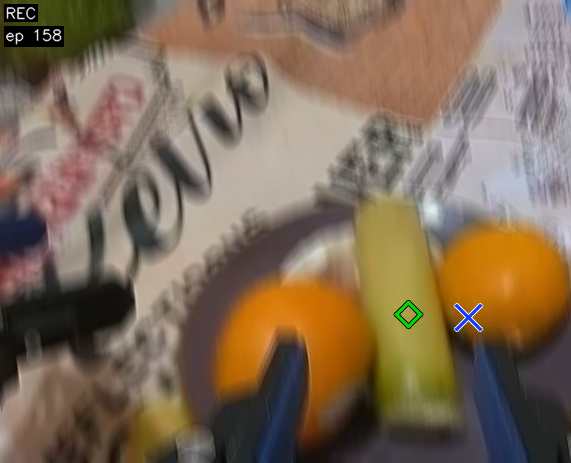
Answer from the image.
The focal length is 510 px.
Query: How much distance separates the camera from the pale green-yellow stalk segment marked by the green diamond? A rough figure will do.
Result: It's roughly 20 cm from the lens.
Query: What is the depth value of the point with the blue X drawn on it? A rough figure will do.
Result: 21 cm, roughly.
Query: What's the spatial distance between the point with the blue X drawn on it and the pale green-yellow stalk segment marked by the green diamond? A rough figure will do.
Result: Roughly 3 cm.
